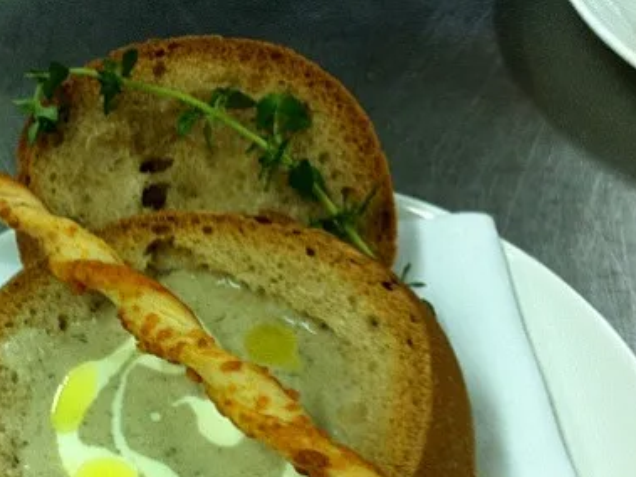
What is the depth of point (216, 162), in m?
0.379
